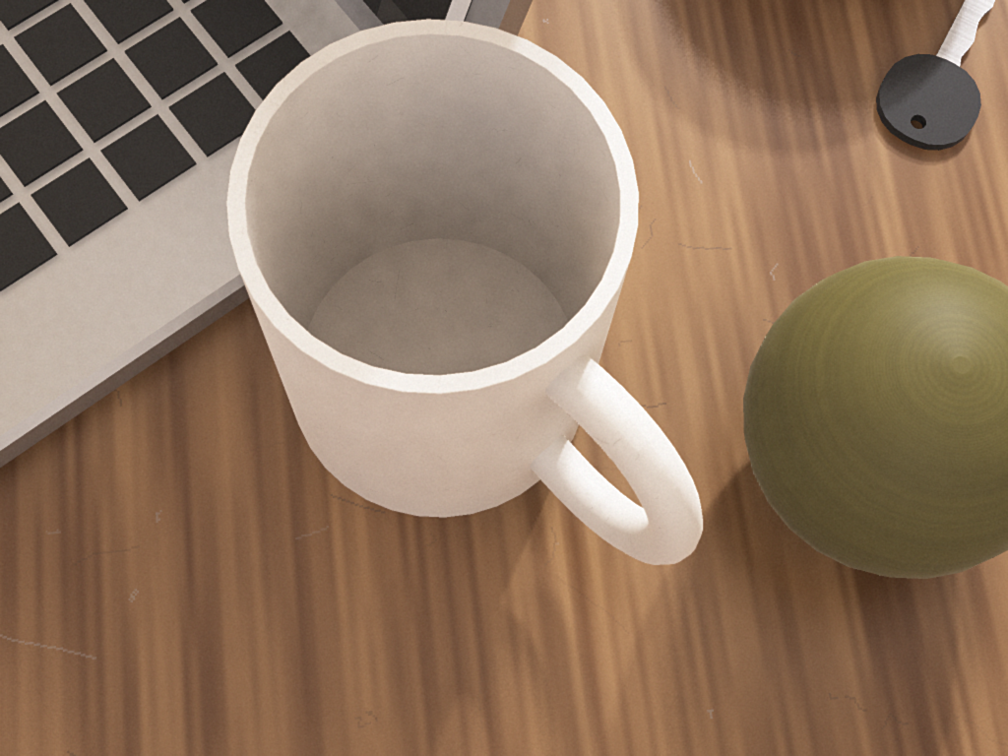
Query: I need to know: is pixel (650, 467) over 54 centimeters from the camera? Format: JSON
Result: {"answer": false}
Query: depth from camera for the mug seen at (453, 266)
Use cm. Format: JSON
Result: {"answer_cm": 32.5}
Query: From the camera's point of view, which is nearer: the ball seen at (888, 416) or the key seen at (935, 89)? Format: JSON
Result: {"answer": "ball"}
Query: Tell me the depth offset from pixel (280, 263) to pixel (683, 446). Use cm. Format: JSON
Result: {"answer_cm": 4.3}
Query: Please report the distance between the lens and pixel (653, 538). Use cm. Format: JSON
Result: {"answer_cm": 25.3}
Query: How far does the camera sit from pixel (74, 297) (cm)? Format: JSON
Result: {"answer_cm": 31.1}
Query: Where along the depth axis is pixel (81, 201), counting from the camera (cm)? Format: JSON
Result: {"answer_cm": 31.7}
Query: If you stretched a string from the ball seen at (888, 416) straight to the mug seen at (453, 266), how long would it be (cm)? Format: JSON
Result: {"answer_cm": 11.4}
